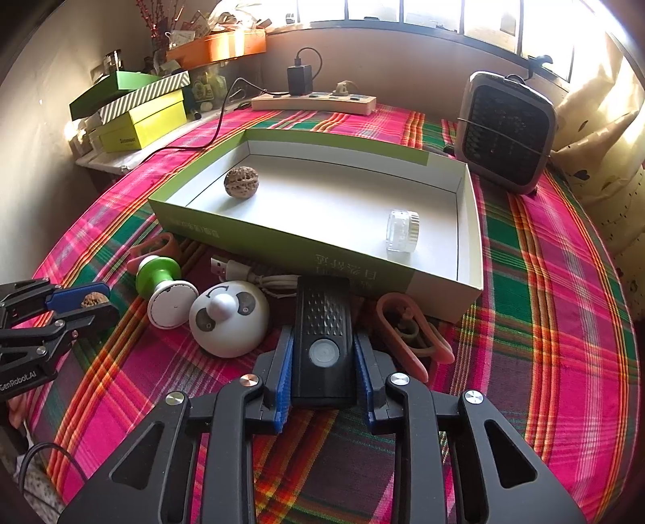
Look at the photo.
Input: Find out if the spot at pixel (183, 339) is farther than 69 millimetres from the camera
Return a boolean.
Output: True
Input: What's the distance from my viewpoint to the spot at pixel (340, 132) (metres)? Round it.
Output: It's about 0.31 metres away.
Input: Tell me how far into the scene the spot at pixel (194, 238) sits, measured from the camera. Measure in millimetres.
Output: 173 millimetres, roughly.
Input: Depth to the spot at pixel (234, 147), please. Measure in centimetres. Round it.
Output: The depth is 24 centimetres.
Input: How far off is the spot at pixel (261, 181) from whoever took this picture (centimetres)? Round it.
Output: I'd estimate 22 centimetres.
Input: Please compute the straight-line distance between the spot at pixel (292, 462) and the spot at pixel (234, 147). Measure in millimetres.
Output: approx 283 millimetres
